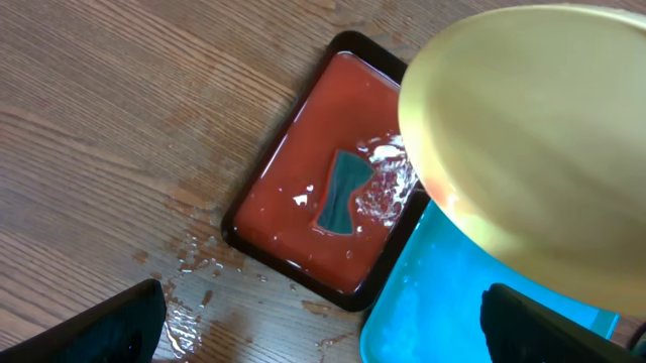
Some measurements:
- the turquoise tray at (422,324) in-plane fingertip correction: right by 12.1 cm; down by 26.1 cm
